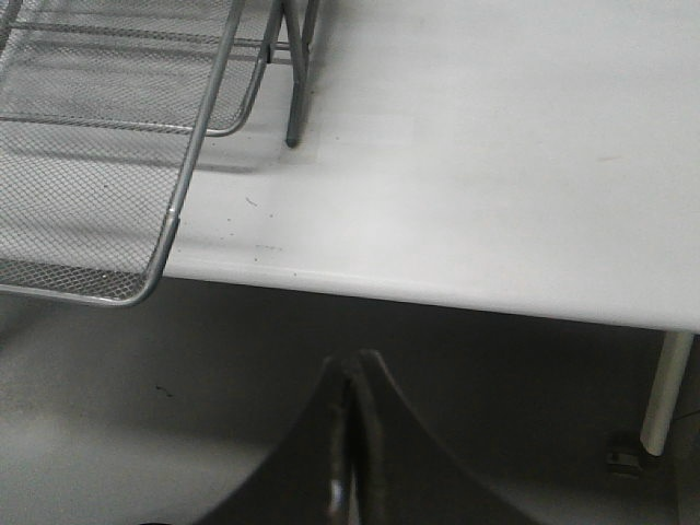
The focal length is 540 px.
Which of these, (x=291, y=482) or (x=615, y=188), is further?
(x=615, y=188)

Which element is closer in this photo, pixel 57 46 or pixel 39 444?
pixel 57 46

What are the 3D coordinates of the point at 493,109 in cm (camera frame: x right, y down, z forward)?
(12.0, -11.4, 43.9)

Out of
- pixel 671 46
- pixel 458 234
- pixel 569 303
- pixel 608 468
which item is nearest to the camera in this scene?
pixel 569 303

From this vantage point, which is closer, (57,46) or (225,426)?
(57,46)

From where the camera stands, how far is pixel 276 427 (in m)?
1.083

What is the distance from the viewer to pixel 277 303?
1.008m

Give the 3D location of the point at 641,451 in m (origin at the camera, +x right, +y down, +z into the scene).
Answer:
(0.531, 0.362, 0.978)

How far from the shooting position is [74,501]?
105.9cm

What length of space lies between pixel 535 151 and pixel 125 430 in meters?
1.020

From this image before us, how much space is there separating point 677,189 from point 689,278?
70 mm

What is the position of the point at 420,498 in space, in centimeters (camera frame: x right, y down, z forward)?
(0.9, 2.9, 6.3)

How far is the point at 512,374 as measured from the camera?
1.055 m

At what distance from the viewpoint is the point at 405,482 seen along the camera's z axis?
67mm

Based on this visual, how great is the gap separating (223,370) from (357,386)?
1100 mm

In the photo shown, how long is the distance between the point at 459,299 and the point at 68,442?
104.8 cm

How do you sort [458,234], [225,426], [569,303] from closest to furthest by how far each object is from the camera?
[569,303], [458,234], [225,426]

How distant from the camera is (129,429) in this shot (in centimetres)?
111.3

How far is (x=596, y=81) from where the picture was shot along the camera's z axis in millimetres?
445

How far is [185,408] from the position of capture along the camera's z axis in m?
1.118

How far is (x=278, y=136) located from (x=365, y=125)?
2.84 inches

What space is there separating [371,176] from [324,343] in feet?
2.527

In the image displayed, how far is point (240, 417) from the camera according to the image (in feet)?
3.600
